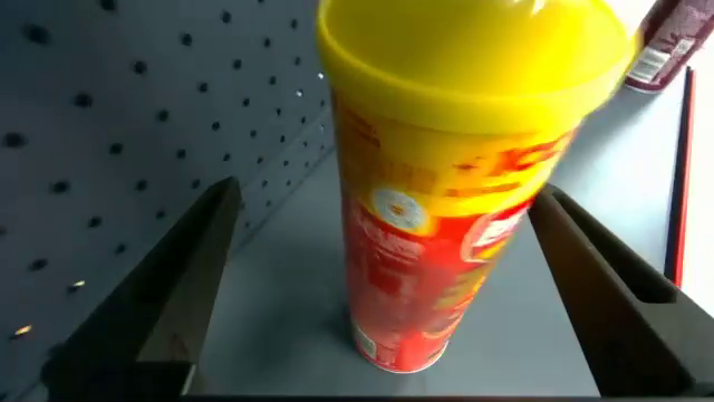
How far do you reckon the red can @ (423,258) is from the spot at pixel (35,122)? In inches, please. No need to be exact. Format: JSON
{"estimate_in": 6}
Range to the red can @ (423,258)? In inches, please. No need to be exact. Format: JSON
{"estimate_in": 4}
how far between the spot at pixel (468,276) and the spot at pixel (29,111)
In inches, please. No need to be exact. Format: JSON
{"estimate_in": 6}
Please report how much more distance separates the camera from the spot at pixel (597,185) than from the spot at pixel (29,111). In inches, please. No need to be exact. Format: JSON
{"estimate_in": 8}
